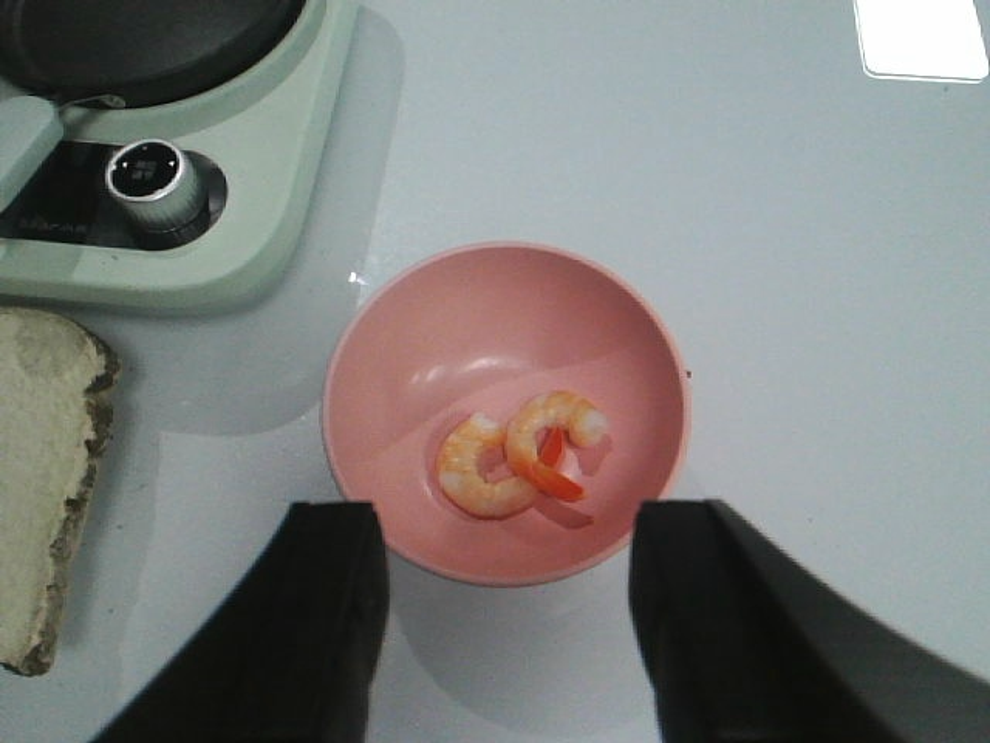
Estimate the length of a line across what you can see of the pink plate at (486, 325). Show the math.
True size ≈ 13.4 cm
Edges: (398, 550), (610, 275)
Apparent size = √((610 - 398)² + (550 - 275)²) = 347 px
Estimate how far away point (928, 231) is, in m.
0.376
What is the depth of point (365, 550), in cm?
10.2
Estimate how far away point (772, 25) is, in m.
0.438
